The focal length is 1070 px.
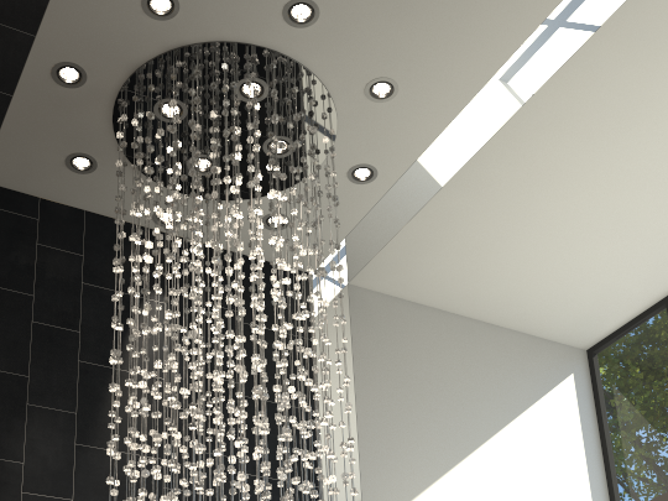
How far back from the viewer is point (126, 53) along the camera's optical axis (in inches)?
240

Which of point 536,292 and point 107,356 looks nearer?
point 107,356

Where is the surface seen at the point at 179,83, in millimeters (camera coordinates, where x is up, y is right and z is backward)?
(886, -854, -6291)

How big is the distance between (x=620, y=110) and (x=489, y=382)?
2390 mm

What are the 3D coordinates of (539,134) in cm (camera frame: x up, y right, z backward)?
(66, 124, -680)

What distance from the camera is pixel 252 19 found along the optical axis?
235 inches

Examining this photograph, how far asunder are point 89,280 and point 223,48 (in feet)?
5.64

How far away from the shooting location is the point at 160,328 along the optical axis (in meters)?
5.36

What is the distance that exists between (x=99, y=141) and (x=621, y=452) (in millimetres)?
4553

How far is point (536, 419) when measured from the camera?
8.24m

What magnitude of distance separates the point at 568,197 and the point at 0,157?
3592 millimetres

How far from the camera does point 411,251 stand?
25.3ft

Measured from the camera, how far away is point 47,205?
7.01 meters

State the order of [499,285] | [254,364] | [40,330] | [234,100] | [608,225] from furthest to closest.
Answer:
[499,285] → [608,225] → [40,330] → [234,100] → [254,364]

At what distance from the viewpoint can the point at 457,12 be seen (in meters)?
6.02

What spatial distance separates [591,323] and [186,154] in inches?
144

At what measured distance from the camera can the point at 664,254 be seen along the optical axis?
7.90 meters

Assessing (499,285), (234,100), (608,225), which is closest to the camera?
(234,100)

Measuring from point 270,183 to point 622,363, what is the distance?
359cm

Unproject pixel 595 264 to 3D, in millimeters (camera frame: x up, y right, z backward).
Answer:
(-114, 1890, -7958)

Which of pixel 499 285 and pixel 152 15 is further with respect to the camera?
pixel 499 285

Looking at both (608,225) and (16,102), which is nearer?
(16,102)

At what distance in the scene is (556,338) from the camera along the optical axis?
28.8 ft
